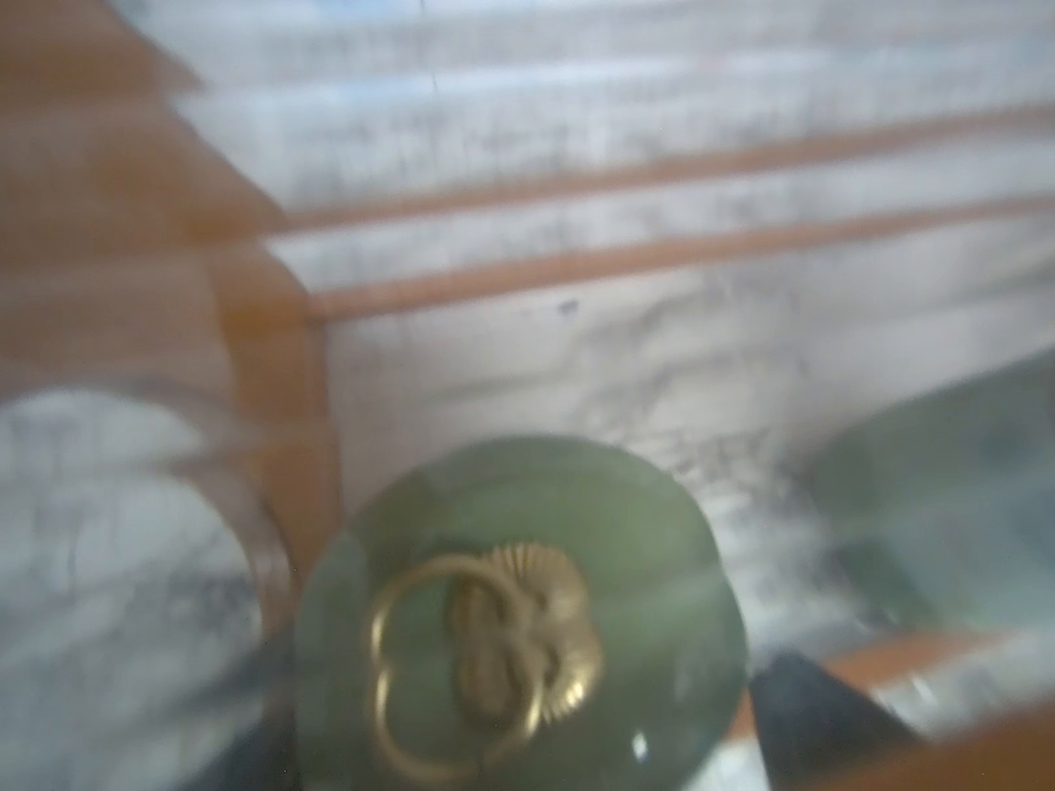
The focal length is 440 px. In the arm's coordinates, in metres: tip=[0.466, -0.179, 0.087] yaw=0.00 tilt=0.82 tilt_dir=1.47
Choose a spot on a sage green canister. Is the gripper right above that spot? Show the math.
Sage green canister: at (520, 594)
Going straight down, the gripper lands at: (542, 653)
Gap right in the picture ≈ -0.006 m
Gap up in the picture ≈ 0.012 m
Picture right, in the arm's axes = (cos(yaw), sin(yaw)) = (cos(0.00), sin(0.00)) = (1.000, 0.000)
Picture up, in the arm's axes = (-sin(yaw), cos(yaw)) = (0.000, 1.000)
Move = gap right × picture right + gap up × picture up = -0.006 × (1.000, 0.000) + 0.012 × (0.000, 1.000) = (-0.006, 0.012) m
Goal = tip + move = (0.466, -0.179) + (-0.006, 0.012) = (0.460, -0.167) m
Distance to move = √((-0.006)² + 0.012²) = 0.013 m
Lined up (within 0.02 m)? 0.013 < 0.02, so yes
